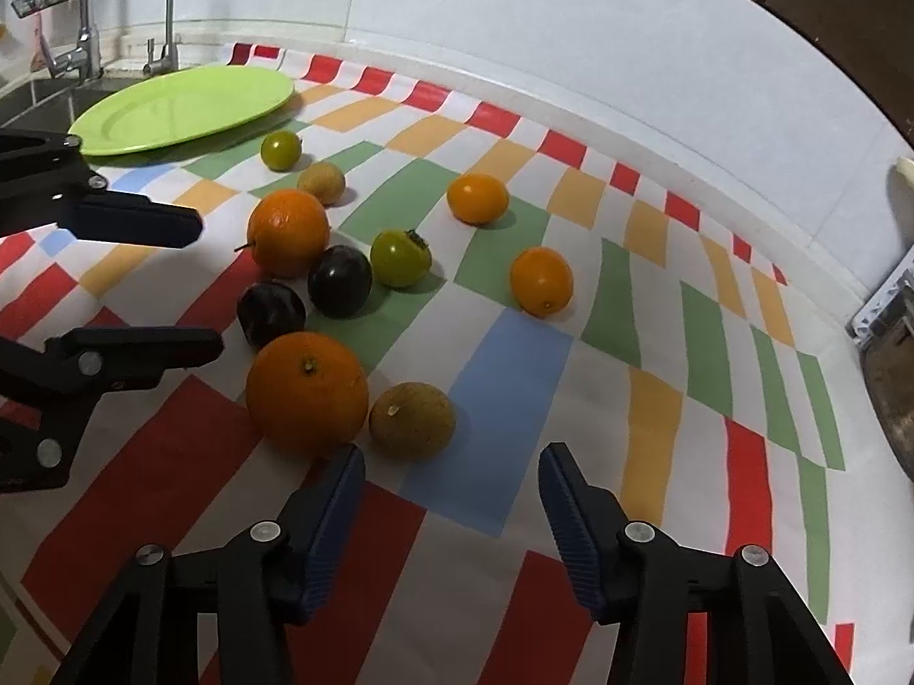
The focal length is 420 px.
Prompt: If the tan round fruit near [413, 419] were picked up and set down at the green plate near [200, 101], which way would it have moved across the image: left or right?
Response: Left.

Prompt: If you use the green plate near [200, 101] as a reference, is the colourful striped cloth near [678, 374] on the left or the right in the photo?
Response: Right.

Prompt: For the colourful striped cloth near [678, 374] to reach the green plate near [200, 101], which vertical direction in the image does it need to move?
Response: Up.

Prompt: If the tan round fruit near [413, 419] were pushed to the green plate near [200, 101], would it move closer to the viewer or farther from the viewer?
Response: Farther.

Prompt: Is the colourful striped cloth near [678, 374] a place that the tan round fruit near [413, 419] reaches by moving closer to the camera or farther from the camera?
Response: Farther.

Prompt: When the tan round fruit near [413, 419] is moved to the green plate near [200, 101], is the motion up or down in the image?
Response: Up.

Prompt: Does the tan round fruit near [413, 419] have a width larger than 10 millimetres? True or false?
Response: True.

